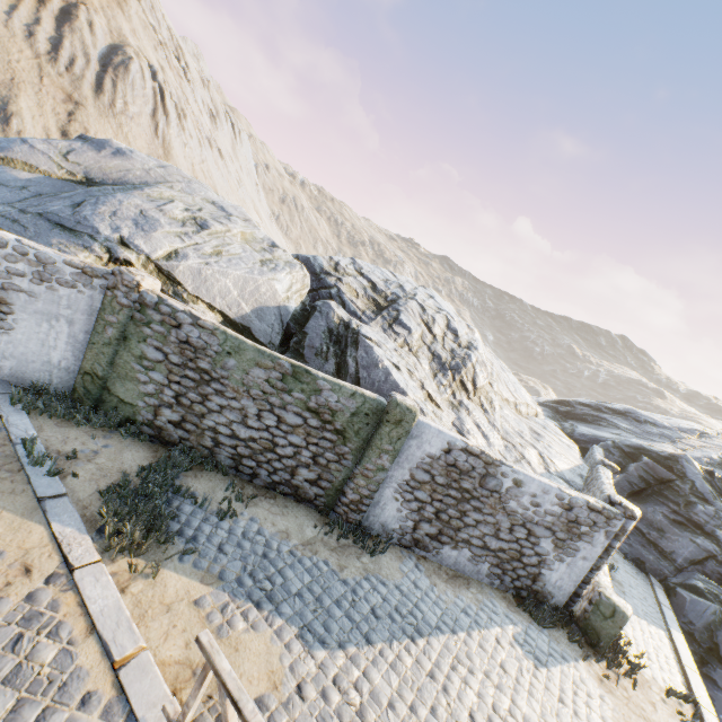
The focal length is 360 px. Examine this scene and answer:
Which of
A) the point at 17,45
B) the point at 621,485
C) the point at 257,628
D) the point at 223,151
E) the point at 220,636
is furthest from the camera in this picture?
the point at 223,151

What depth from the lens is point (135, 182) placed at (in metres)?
12.1

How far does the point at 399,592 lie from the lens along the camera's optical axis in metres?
7.20

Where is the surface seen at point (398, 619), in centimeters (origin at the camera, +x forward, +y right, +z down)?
(657, 69, 471)

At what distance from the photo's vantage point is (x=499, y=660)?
6.77 metres

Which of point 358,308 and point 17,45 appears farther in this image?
point 17,45

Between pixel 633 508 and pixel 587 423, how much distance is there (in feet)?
59.4

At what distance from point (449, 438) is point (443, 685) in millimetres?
4188

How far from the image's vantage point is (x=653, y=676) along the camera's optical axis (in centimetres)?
846

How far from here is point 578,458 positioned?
16.3m

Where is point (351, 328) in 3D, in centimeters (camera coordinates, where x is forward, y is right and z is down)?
(1099, -29, -98)

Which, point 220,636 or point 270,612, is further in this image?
point 270,612

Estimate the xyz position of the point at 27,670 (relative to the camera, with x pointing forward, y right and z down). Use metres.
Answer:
(3.78, -3.49, 3.24)

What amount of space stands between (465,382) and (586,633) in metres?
8.80

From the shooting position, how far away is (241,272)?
10.2 m

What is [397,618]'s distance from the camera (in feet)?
21.6

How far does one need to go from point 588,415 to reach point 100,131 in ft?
129

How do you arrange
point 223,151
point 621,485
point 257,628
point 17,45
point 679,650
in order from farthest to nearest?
1. point 223,151
2. point 17,45
3. point 621,485
4. point 679,650
5. point 257,628

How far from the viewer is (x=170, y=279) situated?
903 cm

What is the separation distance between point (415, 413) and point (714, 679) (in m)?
14.2

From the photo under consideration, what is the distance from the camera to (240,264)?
34.4 ft

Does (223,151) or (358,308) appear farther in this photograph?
(223,151)

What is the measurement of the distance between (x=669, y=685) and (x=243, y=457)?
1103 cm
